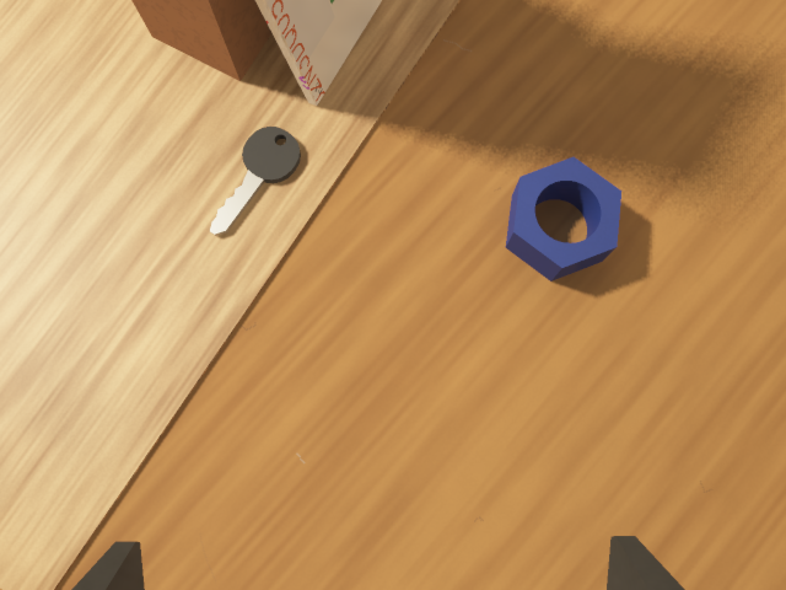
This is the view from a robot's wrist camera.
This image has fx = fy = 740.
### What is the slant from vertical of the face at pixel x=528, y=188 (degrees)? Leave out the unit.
90

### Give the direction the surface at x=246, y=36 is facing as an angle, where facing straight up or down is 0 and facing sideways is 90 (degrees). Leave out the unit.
90

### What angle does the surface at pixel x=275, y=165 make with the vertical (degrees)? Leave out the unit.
90

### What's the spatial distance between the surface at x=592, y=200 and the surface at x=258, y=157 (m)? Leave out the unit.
0.110

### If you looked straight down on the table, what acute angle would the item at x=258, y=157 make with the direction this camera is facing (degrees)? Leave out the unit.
42

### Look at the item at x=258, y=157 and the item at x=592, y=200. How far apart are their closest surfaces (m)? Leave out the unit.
0.072

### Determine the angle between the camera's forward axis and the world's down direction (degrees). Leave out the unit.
13

